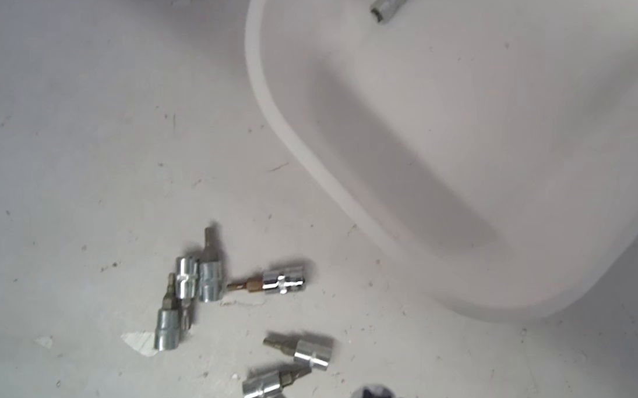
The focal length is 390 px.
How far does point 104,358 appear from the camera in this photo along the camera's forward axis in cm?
20.9

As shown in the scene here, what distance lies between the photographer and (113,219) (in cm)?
21.3

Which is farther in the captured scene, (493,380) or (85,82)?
(85,82)

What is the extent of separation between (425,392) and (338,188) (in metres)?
0.12

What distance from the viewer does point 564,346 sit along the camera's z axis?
7.70 inches

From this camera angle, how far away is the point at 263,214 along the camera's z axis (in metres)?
0.21

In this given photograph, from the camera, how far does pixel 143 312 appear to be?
0.21 m

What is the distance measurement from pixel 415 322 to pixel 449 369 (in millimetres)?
30

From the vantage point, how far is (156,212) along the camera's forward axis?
0.21 meters

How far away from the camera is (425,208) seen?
201 mm

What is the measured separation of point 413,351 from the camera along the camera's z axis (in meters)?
0.20

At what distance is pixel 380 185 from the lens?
0.20 meters

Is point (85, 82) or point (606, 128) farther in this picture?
point (85, 82)

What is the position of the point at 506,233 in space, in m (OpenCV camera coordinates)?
(0.100, 0.017, 0.197)

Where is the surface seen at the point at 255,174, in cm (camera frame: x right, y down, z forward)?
(-3.1, -1.2, 21.1)

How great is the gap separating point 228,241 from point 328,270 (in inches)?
2.11

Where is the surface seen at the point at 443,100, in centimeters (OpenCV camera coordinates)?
(6.7, -4.9, 20.4)

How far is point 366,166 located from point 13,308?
0.18 m

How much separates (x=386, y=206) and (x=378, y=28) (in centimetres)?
8.9
